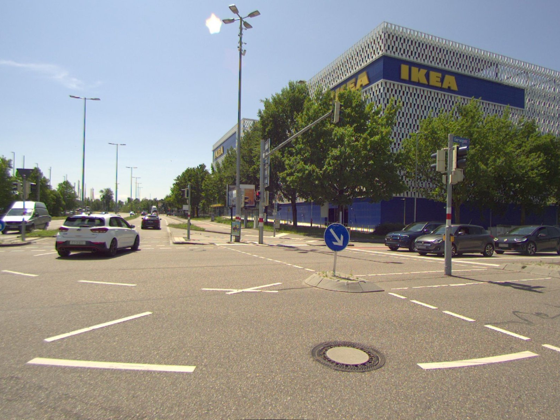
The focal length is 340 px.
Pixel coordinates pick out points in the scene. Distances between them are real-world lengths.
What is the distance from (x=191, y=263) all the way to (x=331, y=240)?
4.71 meters

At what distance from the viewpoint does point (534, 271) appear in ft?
30.5

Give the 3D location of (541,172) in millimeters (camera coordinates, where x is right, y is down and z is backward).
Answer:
(28274, -3949, -37689)

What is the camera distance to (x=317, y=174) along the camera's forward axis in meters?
33.5

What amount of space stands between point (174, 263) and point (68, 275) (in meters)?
2.84

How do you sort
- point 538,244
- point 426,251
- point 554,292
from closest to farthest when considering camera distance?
point 554,292 → point 426,251 → point 538,244

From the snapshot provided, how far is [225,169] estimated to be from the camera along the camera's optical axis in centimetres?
6466

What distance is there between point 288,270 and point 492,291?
4593 millimetres

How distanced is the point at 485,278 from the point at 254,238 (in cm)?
1694

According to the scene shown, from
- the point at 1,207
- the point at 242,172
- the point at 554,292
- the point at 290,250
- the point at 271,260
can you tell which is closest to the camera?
the point at 554,292

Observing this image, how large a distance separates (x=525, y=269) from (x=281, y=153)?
35.8 meters

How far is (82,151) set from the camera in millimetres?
33120

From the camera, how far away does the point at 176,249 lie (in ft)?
46.9

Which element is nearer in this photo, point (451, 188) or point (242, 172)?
point (451, 188)

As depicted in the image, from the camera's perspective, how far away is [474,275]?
859cm

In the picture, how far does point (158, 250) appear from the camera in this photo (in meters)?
13.8

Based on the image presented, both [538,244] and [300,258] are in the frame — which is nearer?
[300,258]

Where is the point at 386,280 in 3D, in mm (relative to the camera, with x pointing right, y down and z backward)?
(2419, 1528, -7829)

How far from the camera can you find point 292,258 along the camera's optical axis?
11798 mm

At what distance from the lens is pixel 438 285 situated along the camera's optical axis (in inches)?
288

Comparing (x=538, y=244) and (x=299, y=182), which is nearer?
(x=538, y=244)

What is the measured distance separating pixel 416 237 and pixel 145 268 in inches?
480

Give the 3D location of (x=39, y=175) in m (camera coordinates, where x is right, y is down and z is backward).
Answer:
(-51.84, -7.16, -73.52)
